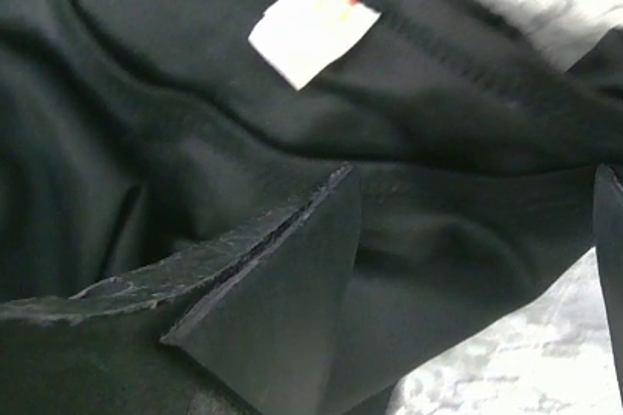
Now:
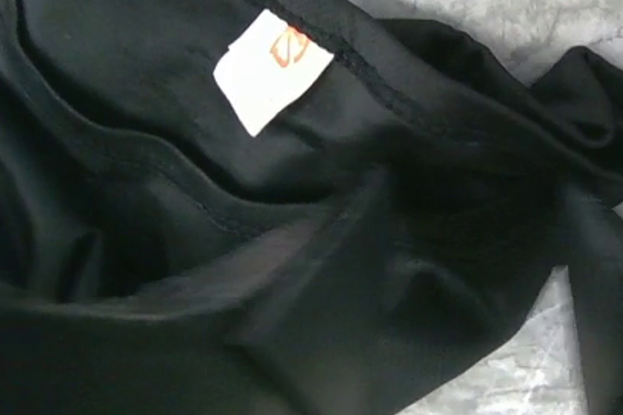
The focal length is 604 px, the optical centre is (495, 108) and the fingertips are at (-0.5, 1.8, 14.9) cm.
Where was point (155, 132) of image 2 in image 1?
[192, 92]
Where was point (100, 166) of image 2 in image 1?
[140, 123]
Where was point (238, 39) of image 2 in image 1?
[274, 4]
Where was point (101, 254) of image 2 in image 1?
[146, 206]
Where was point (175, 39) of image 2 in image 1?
[215, 4]
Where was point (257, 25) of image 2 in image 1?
out of view
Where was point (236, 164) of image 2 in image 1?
[274, 122]
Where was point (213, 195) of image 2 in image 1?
[252, 151]
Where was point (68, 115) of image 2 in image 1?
[111, 75]
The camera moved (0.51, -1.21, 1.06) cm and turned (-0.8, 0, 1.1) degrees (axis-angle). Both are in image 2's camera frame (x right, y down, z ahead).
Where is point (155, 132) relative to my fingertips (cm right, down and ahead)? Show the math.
Match in image 1: (192, 92)
Lens distortion: small
Corrected for the turn = (192, 92) rotated by (0.8, 0, -1.1) degrees = (192, 89)
Shift in y = 89 - 132 = -43 px
Pixels from centre = 89 - 108 = -19 px
Depth = (focal length * move down - pixels from centre * move ahead) / shift = (604 * (-1.21) - (-19) * 1.06) / (-43) = (-730.84 - (-20.14)) / (-43) = -710.7 / (-43) = 16.5 cm
Right of the camera = (x - centre x) * depth / focal length = (155 - 495) * 16.5 / 604 = -9.3 cm
Down from the camera = (y - centre y) * depth / focal length = (132 - 108) * 16.5 / 604 = 0.7 cm
Offset = (right, down, depth) - fingertips = (-9.3, 0.7, 16.5) - (-0.5, 1.8, 14.9) = (-8.8, -1.1, 1.6) cm
Would the fingertips close on that exact spot? no
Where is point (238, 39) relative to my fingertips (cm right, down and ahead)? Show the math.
Match in image 1: (274, 4)
Lens distortion: small
Corrected for the turn = (274, 4) rotated by (0.8, 0, -1.1) degrees = (271, 0)
Shift in y = 0 - 39 = -39 px
Pixels from centre = 0 - 108 = -108 px
Depth = (focal length * move down - pixels from centre * move ahead) / shift = (604 * (-1.21) - (-108) * 1.06) / (-39) = (-730.84 - (-114.48)) / (-39) = -616.36 / (-39) = 15.8 cm
Right of the camera = (x - centre x) * depth / focal length = (238 - 495) * 15.8 / 604 = -6.7 cm
Down from the camera = (y - centre y) * depth / focal length = (39 - 108) * 15.8 / 604 = -1.8 cm
Offset = (right, down, depth) - fingertips = (-6.7, -1.8, 15.8) - (-0.5, 1.8, 14.9) = (-6.2, -3.6, 0.9) cm
Would the fingertips close on that exact spot? no
